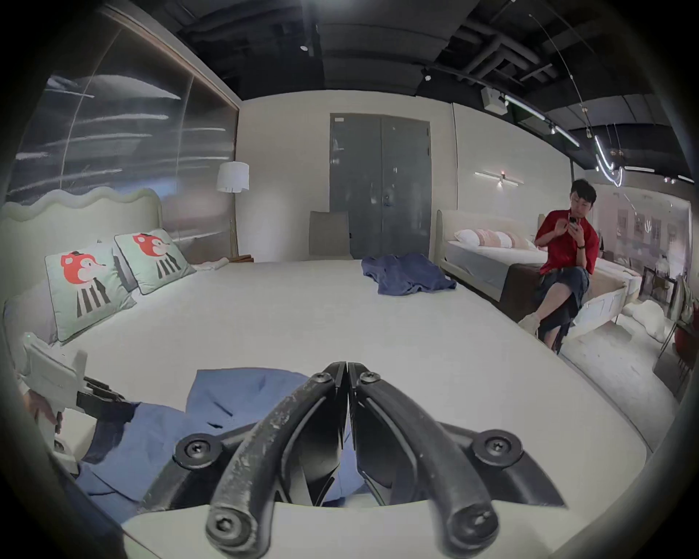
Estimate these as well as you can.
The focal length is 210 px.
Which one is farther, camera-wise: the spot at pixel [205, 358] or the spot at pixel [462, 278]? the spot at pixel [462, 278]
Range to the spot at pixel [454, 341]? 41.5 cm
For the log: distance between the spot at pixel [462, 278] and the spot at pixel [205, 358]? 245.1 cm
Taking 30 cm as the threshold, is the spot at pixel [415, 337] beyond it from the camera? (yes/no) yes
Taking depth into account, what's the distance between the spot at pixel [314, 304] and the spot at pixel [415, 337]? 31.7 cm
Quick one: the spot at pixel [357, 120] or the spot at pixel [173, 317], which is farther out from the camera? the spot at pixel [357, 120]
